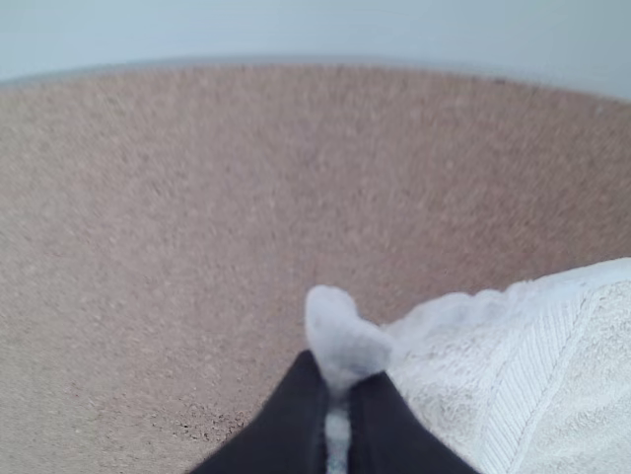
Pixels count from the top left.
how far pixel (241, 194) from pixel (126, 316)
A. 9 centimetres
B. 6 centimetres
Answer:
B.
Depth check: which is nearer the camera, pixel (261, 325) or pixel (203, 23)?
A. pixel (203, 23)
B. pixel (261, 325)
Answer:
A.
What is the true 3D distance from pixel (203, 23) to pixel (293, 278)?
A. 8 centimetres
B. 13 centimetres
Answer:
A.
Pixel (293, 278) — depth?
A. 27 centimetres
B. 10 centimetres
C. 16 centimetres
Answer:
C.
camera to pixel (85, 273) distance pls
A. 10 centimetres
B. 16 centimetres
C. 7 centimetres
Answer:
B.
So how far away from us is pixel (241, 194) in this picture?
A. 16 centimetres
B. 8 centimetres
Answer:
A.
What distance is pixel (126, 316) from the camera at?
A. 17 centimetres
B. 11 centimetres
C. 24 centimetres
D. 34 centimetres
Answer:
A.
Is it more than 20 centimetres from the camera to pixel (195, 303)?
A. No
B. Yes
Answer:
A.
